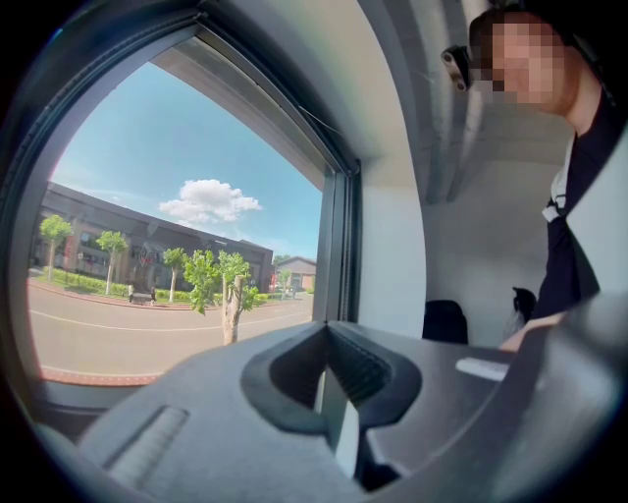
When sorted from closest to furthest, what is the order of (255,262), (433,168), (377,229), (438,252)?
(255,262) → (377,229) → (433,168) → (438,252)

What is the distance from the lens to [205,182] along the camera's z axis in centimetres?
29.2

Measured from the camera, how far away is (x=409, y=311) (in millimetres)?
480

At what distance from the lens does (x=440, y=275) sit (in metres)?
1.164

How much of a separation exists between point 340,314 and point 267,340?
21.17 inches

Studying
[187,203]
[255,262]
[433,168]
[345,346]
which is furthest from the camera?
[433,168]

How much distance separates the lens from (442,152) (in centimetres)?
68.1

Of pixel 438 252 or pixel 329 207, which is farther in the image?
pixel 438 252

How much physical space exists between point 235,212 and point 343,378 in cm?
42.0

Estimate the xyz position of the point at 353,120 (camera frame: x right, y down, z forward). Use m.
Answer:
(0.134, -0.514, 0.475)

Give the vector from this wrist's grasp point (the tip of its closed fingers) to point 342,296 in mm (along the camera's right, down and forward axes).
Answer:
(82, 133, 454)

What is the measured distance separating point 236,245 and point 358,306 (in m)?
0.503

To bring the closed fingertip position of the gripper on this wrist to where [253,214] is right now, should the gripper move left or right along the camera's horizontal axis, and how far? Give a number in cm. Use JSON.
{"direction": "left", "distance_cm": 20.5}

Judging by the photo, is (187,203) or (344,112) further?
(344,112)

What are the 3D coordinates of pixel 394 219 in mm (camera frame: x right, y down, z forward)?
(309, -121, 570)

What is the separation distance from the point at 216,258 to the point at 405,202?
692 millimetres

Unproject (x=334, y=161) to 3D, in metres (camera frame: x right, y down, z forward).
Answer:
(0.059, -0.370, 0.575)

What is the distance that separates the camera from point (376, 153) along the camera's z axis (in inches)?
24.99

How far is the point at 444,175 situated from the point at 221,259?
1.435m

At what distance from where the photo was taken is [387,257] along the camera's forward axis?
1.844 feet

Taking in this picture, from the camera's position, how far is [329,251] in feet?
2.060

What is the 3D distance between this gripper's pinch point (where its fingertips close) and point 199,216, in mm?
366

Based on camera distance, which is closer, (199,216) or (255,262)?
(199,216)

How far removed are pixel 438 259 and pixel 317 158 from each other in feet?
4.548

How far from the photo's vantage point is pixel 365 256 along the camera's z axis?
0.609m

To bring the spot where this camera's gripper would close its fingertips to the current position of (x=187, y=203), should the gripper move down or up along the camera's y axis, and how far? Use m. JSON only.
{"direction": "up", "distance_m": 0.156}

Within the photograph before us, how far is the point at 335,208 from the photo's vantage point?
0.650 metres
